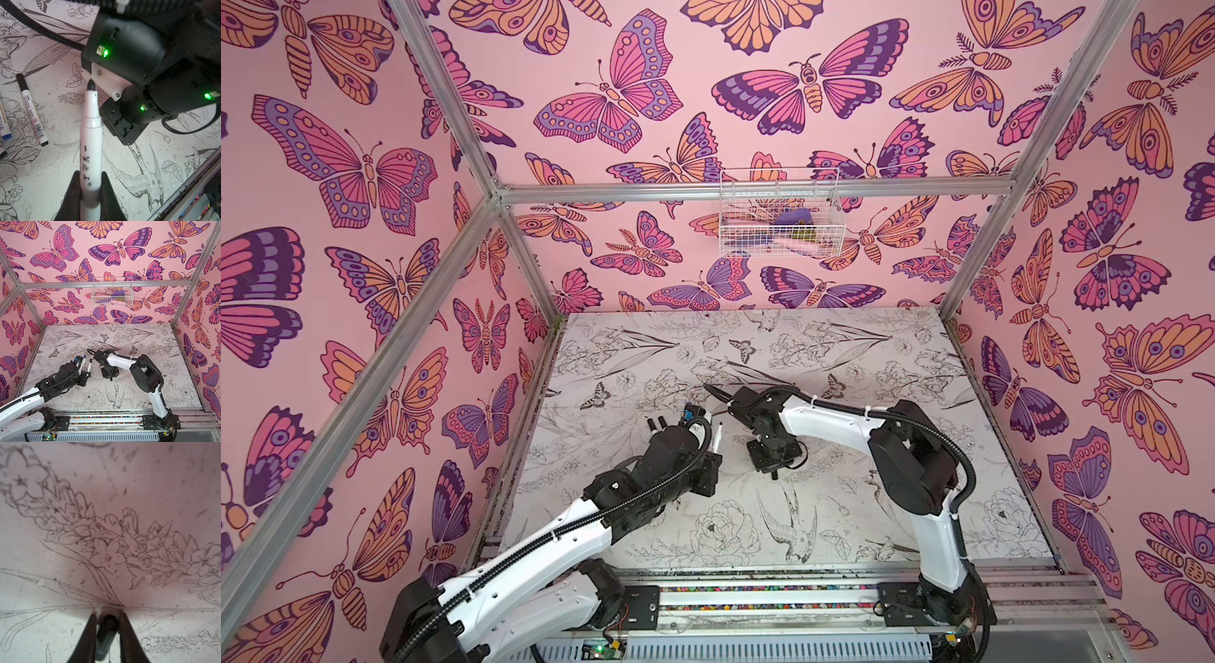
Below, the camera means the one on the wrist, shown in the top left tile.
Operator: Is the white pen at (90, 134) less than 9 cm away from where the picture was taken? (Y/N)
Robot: Y
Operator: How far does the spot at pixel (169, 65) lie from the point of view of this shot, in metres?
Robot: About 0.103 m
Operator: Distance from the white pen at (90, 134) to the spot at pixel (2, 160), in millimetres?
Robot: About 204 mm
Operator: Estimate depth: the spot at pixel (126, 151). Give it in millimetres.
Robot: About 287 mm
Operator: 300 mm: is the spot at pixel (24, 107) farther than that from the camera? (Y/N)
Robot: N
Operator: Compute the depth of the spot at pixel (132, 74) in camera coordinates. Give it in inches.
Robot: About 4.2 in
